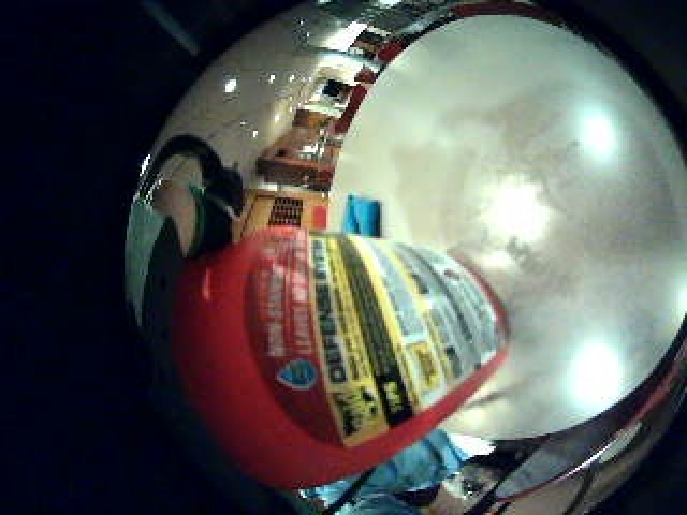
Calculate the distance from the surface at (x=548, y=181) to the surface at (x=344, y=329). That's roughly 147mm.
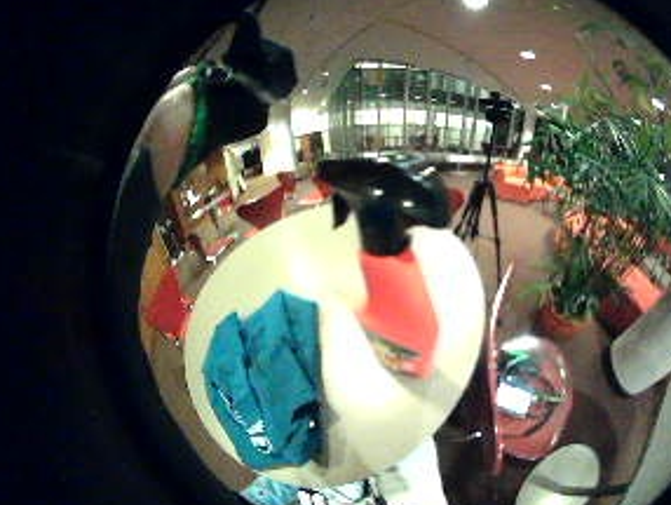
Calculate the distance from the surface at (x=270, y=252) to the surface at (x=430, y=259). That's roughly 495mm.
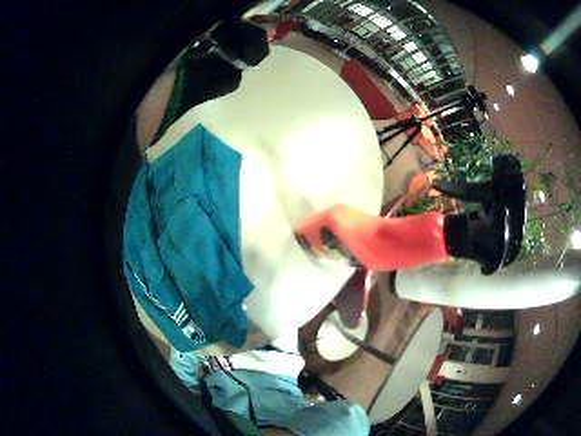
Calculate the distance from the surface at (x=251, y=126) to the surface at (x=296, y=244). That's roughly 253mm.
